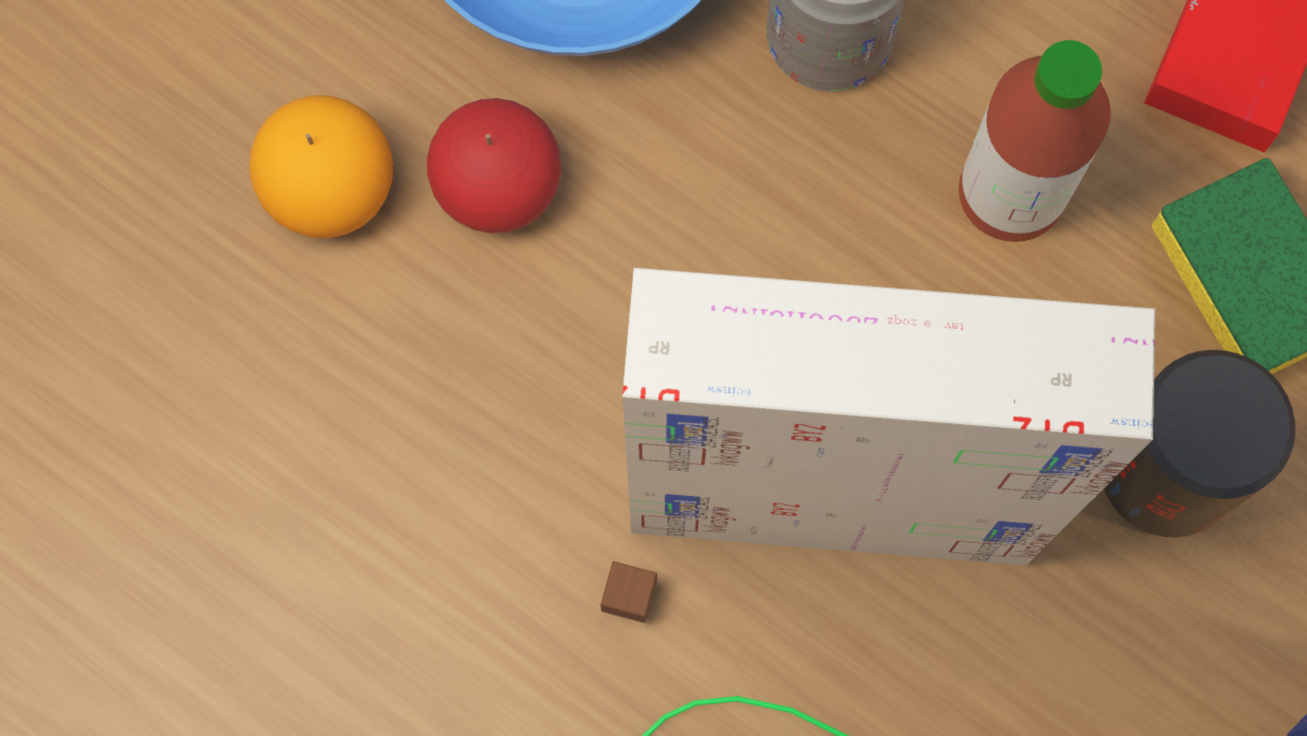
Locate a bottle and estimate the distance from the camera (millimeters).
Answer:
(1035, 142), 1022 millimeters

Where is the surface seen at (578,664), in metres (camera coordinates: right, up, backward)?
(-0.039, -0.154, -1.084)

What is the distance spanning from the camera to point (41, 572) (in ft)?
3.598

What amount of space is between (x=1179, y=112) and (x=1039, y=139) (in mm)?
173

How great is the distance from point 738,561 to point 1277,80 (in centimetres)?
39.5

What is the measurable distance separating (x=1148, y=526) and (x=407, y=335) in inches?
16.00

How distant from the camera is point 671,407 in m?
0.832

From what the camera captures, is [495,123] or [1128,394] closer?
[1128,394]

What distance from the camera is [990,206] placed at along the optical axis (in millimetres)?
1108

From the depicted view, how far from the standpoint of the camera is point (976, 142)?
1.090 meters

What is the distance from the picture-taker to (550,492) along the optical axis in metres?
1.107

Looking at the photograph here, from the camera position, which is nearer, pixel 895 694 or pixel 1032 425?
pixel 1032 425

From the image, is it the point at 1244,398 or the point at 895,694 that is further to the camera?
the point at 895,694

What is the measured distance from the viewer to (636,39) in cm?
110.6

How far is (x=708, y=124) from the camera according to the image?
1.162 metres

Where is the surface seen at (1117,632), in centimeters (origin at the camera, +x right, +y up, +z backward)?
(24.2, -13.8, -108.8)

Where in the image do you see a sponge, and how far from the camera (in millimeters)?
(1243, 261), 1111 millimeters

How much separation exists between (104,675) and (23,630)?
1.95 inches

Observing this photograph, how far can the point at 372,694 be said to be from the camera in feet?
3.542
